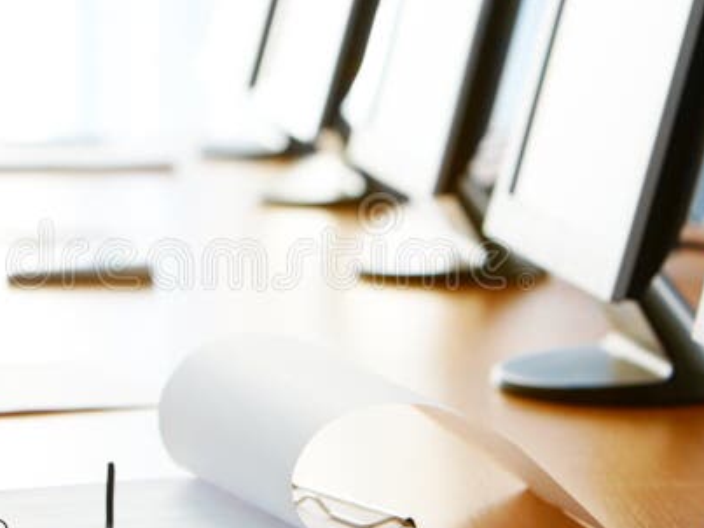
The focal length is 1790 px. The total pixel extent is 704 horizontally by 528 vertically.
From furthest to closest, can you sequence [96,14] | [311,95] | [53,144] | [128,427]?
[96,14] → [53,144] → [311,95] → [128,427]

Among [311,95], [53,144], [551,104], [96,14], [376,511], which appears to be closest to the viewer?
[376,511]

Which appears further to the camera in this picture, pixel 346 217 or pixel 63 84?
pixel 63 84

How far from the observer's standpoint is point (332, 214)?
7.82ft

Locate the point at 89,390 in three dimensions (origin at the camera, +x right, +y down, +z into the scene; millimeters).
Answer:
(-215, 104, 1461)

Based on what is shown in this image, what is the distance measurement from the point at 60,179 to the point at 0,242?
52cm

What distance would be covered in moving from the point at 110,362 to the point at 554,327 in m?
0.45

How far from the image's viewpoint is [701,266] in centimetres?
213

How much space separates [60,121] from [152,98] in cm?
22

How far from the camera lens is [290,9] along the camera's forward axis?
8.59 ft

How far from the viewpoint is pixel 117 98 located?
4.08 metres

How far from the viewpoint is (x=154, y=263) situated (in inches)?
79.4

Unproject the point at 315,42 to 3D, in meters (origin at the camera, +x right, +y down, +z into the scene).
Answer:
(-0.05, -0.30, 2.39)

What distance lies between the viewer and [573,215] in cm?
149

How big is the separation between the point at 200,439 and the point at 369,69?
3.89 feet

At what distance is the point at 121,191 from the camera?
8.27 feet

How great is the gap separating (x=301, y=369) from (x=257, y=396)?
4 cm

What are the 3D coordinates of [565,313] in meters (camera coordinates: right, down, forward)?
(0.22, 0.05, 1.83)

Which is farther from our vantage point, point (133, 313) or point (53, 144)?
point (53, 144)

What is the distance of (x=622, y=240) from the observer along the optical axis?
1354 mm

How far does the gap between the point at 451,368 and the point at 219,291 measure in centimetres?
39

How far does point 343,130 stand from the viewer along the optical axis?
7.91 feet

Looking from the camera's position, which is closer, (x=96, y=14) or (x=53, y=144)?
(x=53, y=144)
